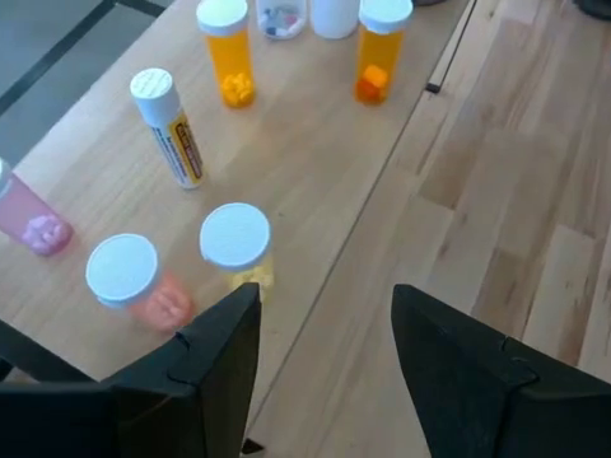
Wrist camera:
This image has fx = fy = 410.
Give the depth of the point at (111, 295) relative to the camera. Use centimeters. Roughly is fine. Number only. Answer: 14
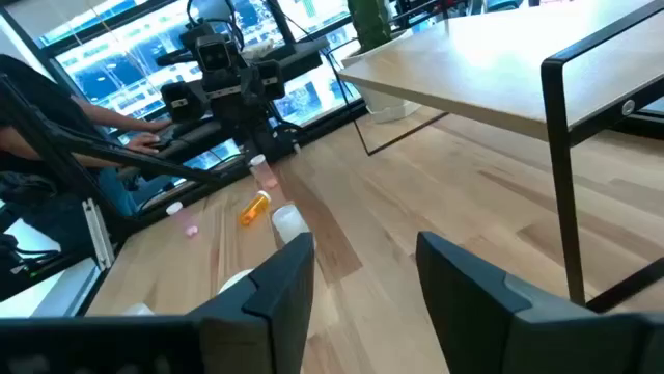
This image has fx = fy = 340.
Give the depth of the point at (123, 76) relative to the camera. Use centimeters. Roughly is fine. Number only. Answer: 310
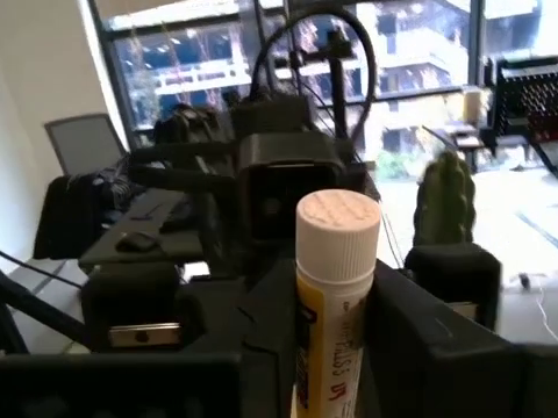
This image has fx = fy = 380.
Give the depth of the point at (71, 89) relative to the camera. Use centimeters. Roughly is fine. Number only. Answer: 322
